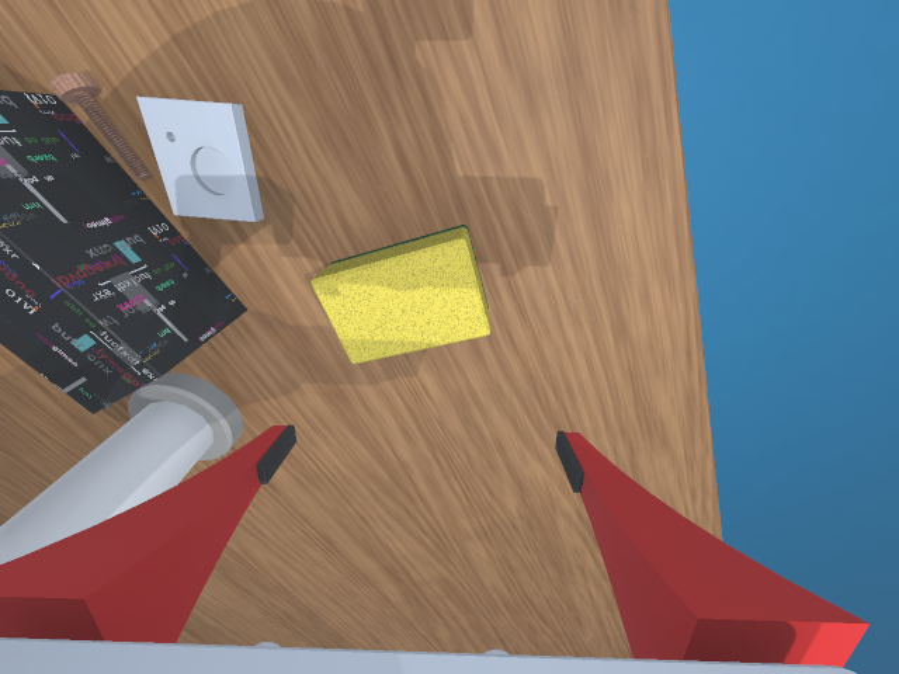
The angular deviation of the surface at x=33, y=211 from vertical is 0 deg.
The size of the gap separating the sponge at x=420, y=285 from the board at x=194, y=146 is 50 mm.
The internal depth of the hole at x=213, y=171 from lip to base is 4 mm.
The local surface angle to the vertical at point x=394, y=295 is 90 deg.
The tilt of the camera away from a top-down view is 30 deg.
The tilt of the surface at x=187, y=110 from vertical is 90 deg.
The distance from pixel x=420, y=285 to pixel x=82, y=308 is 169 mm.
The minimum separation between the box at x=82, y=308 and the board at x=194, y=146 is 15 mm.
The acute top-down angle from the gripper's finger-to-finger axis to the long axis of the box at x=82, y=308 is 61 deg.
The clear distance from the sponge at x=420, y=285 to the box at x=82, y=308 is 78 mm.
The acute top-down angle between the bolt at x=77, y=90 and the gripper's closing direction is 66 deg.
